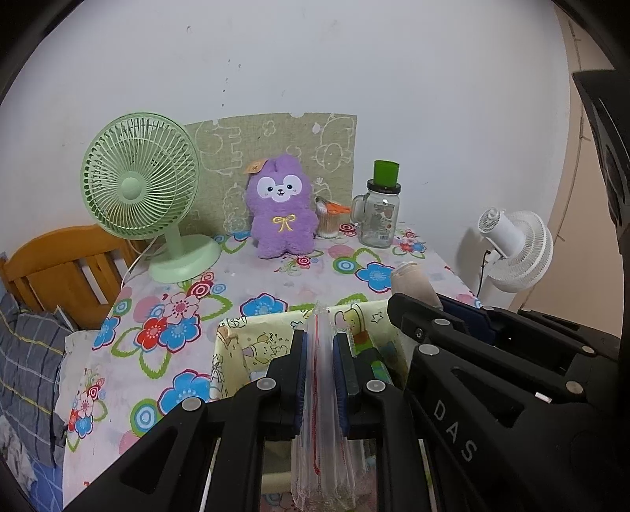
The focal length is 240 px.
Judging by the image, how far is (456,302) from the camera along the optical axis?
4.56 inches

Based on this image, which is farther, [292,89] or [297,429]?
[292,89]

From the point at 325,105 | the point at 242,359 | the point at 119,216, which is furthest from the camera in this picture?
the point at 325,105

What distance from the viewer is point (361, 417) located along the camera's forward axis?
0.066m

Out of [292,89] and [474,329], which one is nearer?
[474,329]

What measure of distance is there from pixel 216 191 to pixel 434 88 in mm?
620

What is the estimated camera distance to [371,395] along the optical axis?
0.071 m

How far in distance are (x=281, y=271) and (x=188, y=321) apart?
0.633 ft

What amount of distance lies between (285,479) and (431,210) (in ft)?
2.419

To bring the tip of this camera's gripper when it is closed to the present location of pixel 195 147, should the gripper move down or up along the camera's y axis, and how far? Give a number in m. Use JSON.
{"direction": "up", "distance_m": 0.225}

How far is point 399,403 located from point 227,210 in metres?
0.575

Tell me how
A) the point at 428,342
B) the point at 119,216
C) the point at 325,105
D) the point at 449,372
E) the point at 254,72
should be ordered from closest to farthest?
1. the point at 449,372
2. the point at 428,342
3. the point at 119,216
4. the point at 254,72
5. the point at 325,105

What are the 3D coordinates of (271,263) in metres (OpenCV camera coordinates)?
(-0.090, -0.023, 0.471)

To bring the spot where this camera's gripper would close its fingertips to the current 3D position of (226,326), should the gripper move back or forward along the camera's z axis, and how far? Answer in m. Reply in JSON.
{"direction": "forward", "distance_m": 0.085}

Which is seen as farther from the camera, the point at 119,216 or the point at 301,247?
the point at 301,247

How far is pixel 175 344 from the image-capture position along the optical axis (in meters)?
0.303

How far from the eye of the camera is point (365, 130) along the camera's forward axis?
49.5 centimetres

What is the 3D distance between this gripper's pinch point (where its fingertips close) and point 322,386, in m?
0.030

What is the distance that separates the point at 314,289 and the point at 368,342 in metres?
0.186

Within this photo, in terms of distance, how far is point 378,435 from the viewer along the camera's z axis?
0.063 meters

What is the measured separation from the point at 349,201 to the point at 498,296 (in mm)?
1060

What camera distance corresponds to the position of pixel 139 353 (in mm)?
279

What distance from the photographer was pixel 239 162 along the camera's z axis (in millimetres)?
487

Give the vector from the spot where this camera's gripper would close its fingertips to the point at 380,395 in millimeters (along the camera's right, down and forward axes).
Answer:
(21, 4, -61)

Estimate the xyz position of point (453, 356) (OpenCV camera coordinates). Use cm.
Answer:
(4.3, 2.6, 6.5)

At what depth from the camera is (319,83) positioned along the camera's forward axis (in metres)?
0.411

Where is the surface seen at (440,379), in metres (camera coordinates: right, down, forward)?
(0.033, 0.028, 0.055)
